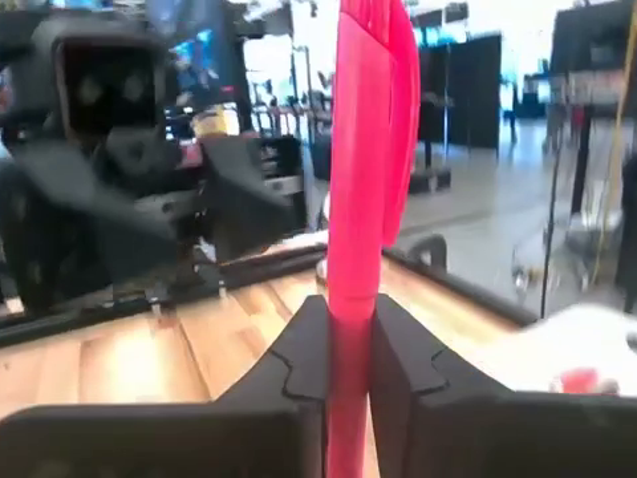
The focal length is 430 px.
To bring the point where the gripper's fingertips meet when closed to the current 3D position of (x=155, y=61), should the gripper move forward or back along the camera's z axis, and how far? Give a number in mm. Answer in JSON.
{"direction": "forward", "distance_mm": 94}

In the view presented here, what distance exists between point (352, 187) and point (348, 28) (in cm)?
3.0

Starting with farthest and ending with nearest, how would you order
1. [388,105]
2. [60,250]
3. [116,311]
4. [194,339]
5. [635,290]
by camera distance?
1. [635,290]
2. [116,311]
3. [194,339]
4. [60,250]
5. [388,105]

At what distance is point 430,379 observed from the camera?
0.07m

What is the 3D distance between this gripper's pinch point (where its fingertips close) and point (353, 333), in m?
0.02

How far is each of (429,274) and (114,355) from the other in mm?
484

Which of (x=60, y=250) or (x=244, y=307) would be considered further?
(x=244, y=307)

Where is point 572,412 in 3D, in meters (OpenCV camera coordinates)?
(0.022, 0.015, 0.037)

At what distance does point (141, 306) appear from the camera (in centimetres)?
65.4

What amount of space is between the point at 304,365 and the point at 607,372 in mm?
484

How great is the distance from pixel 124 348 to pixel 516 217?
3.57 meters

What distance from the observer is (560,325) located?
1.459 ft

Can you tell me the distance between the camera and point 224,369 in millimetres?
506

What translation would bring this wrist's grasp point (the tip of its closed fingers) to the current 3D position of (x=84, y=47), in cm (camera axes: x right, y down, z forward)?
(-10.7, -10.3, 7.3)

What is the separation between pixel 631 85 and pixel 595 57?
0.24 meters

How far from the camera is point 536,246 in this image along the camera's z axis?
2976mm

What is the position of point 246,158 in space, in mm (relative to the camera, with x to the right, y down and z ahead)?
(-32, -35, 187)

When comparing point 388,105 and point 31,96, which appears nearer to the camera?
point 388,105

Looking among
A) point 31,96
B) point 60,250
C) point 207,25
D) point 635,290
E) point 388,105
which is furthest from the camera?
point 635,290

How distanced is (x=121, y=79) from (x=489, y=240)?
320.6cm

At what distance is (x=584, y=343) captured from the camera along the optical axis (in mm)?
447

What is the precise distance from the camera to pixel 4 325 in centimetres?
60.0

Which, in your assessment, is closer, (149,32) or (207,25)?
(149,32)

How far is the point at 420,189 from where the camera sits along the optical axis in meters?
4.46

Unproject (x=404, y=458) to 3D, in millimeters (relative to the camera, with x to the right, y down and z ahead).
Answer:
(13, 34, 67)

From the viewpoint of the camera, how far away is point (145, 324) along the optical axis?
618 millimetres

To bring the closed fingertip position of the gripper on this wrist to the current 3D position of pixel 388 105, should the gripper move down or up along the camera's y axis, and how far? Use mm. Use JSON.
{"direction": "up", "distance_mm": 45}
